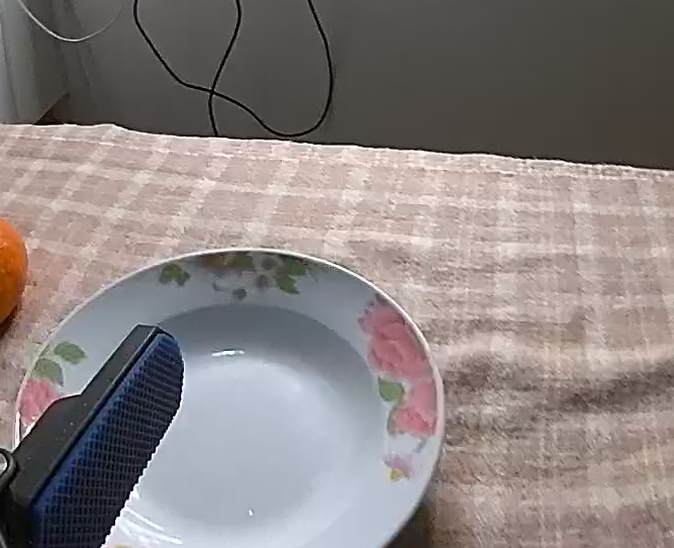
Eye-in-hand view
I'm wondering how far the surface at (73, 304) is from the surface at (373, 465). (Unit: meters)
0.199 m.
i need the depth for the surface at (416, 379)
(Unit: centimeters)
25.2 cm.
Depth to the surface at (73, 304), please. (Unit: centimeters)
33.6 cm.
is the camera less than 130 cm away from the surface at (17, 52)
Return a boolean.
True
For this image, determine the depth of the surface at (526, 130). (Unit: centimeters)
69.2 cm.
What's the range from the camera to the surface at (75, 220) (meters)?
0.388 m.
